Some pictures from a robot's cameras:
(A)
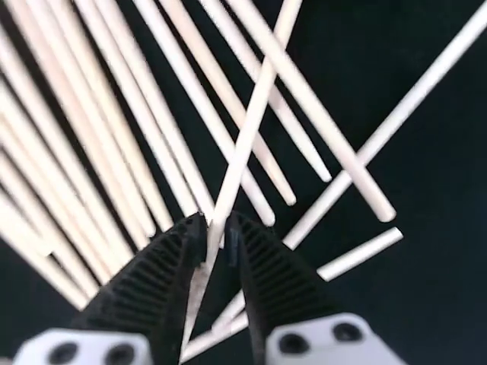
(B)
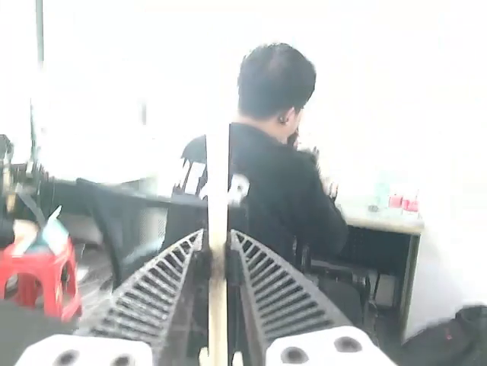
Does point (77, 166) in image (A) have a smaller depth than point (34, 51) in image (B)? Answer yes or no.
yes

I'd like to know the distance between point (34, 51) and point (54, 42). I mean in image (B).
6.3 in

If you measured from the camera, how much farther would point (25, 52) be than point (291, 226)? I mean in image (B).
54.4 in

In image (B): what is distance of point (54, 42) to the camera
92.2 in

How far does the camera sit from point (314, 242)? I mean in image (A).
6.3 in

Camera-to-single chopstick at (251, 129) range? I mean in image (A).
5.2 in

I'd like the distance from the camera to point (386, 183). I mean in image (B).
66.0 in

